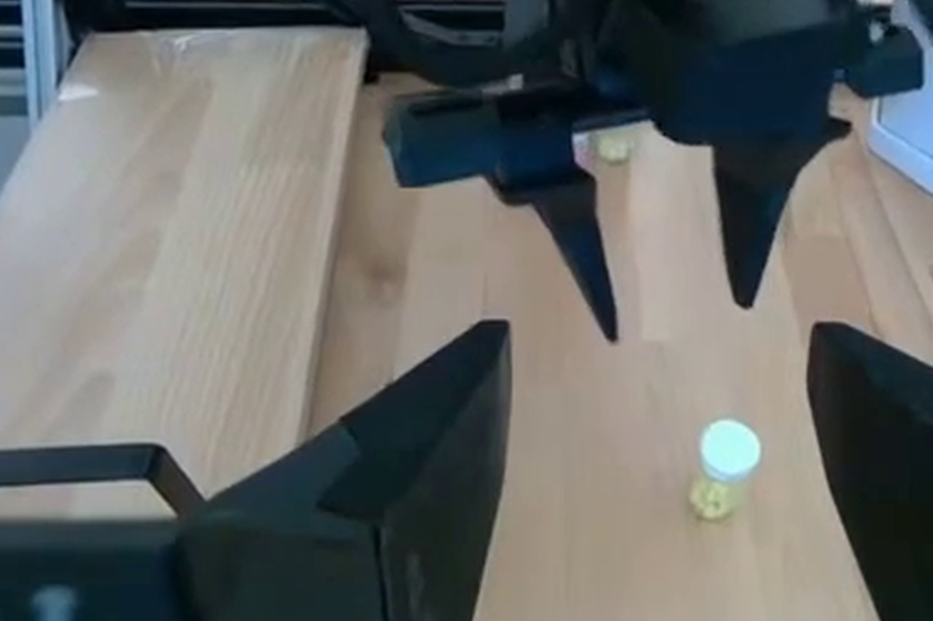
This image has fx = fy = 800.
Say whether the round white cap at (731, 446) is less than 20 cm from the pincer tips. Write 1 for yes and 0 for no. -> 0
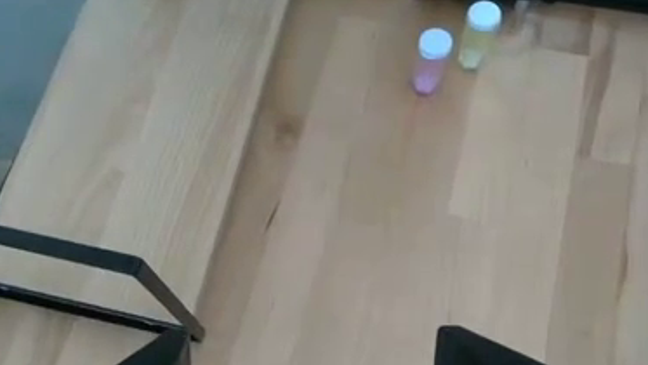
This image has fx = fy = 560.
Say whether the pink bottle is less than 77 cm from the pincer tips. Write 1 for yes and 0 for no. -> 1
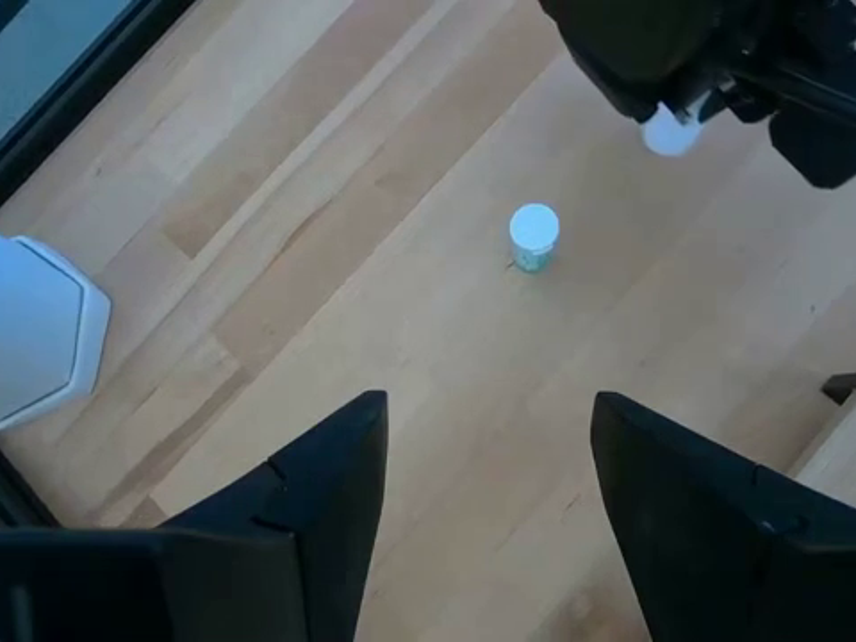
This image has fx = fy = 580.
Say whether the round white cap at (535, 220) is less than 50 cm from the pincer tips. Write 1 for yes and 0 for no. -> 1
